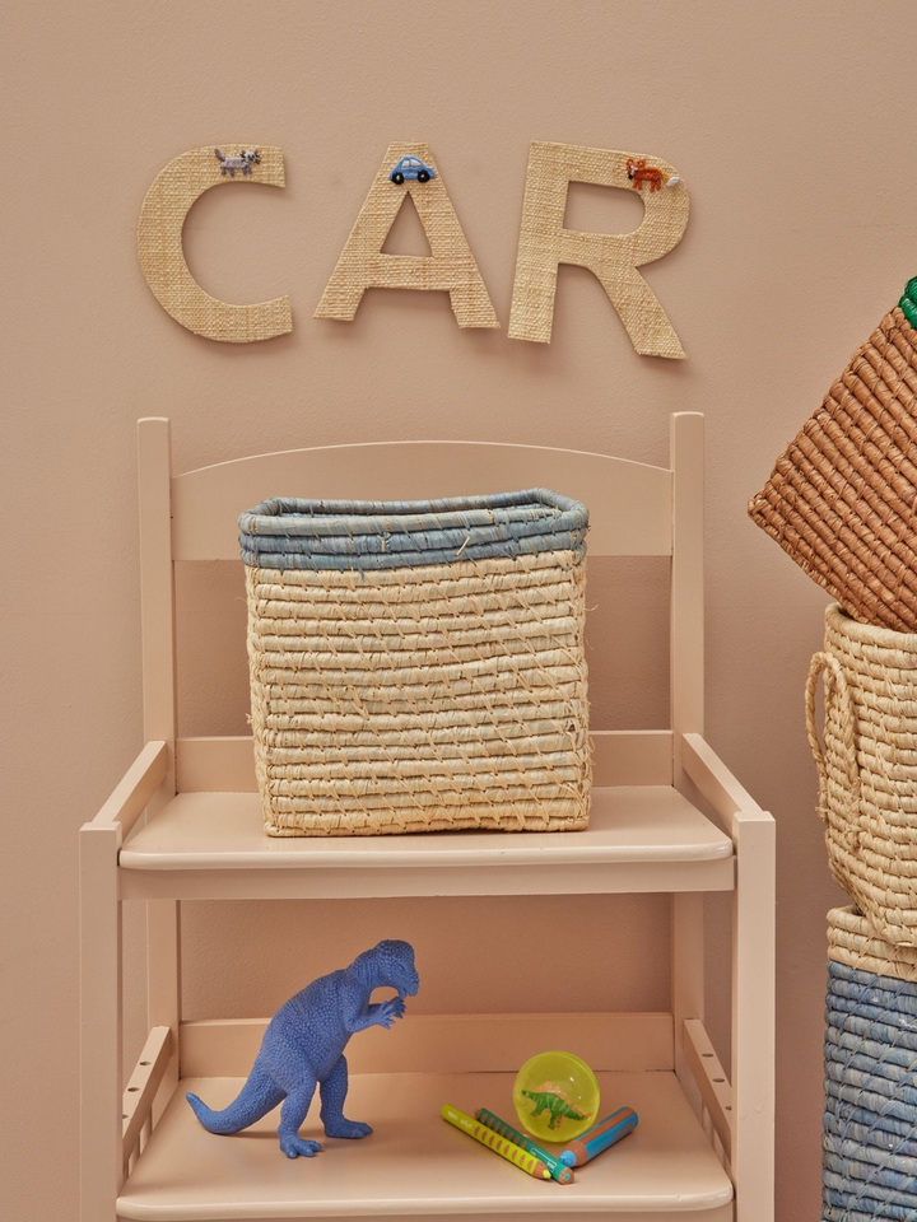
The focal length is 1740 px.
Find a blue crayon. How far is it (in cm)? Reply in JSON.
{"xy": [600, 1137], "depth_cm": 149.6}
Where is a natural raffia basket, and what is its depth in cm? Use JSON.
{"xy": [418, 665], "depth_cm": 143.1}
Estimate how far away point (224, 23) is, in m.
1.680
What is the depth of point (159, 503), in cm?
161.0
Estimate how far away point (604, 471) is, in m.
1.627
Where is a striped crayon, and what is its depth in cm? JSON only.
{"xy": [496, 1142], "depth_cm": 150.4}
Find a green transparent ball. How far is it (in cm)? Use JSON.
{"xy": [555, 1096], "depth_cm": 153.7}
